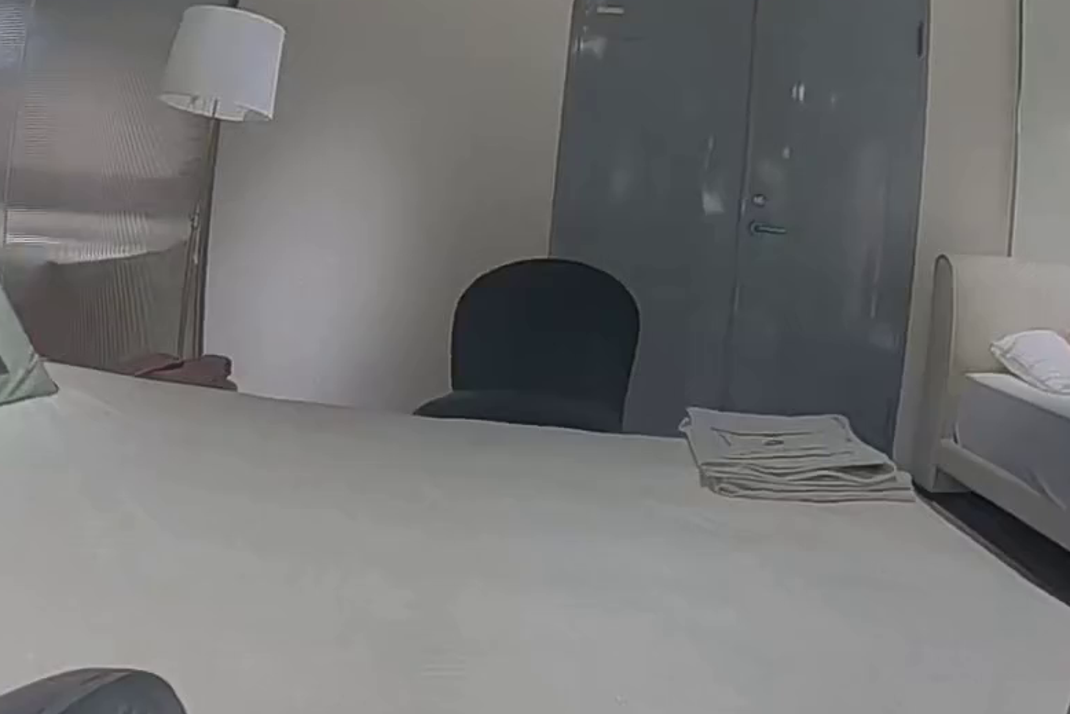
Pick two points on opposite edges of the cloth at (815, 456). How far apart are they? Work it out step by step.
Actual size ≈ 29.7 cm
Opposite edges: (691, 451), (890, 460)
Size in the image = √((890 - 691)² + (460 - 451)²) = 199 px
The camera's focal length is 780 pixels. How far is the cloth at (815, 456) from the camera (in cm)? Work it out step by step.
Depth = focal length · actual size / size in the image = 780 · 29.7 / 199 = 116.4 cm
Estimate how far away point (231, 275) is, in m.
2.701
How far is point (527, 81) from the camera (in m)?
2.827
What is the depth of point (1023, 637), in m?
0.628
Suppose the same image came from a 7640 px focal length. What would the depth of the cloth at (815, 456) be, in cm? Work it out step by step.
Depth = focal length · actual size / size in the image = 7640 · 29.7 / 199 = 1140.2 cm
